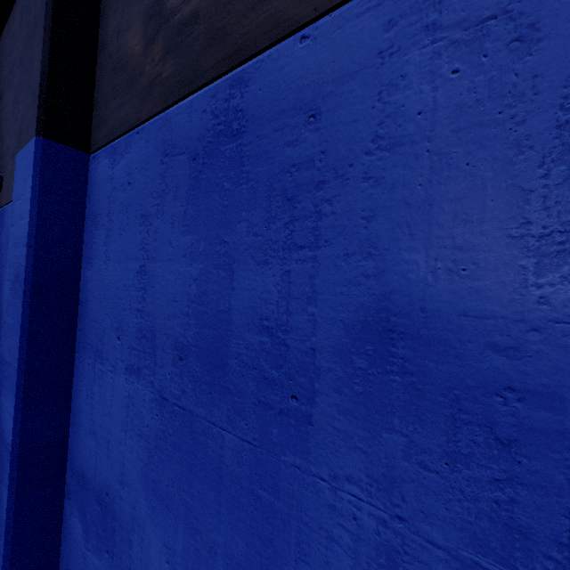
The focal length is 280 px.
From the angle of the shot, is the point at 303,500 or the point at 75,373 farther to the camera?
the point at 75,373

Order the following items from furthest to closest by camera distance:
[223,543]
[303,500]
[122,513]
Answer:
[122,513] > [223,543] > [303,500]

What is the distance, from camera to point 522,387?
977 millimetres

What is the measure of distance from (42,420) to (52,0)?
4.65m

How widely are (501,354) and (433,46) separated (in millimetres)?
1273

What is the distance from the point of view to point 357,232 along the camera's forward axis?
1361 mm

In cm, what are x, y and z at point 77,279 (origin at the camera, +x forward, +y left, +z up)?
(342, 248, 7)

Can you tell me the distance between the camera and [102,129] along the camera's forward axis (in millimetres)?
3268

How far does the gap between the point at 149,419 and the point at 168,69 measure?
2983 mm

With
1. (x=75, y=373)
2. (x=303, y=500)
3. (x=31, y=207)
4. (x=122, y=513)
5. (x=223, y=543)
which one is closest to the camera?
(x=303, y=500)

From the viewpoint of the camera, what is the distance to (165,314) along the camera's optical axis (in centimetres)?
231

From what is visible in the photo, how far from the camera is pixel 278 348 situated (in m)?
1.61

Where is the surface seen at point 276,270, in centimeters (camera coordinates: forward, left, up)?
(164, 5, 8)

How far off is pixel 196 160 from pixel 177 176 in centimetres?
25

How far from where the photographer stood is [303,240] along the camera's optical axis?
154cm

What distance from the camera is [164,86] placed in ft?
8.20

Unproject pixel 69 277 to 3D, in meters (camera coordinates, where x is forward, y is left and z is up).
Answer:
(3.35, 2.54, 0.09)

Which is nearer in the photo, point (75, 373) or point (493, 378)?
point (493, 378)

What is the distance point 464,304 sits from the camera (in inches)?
42.9

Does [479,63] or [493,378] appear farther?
[479,63]

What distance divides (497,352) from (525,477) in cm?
42

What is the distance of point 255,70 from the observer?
6.01 ft

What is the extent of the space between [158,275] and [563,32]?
2.58 meters
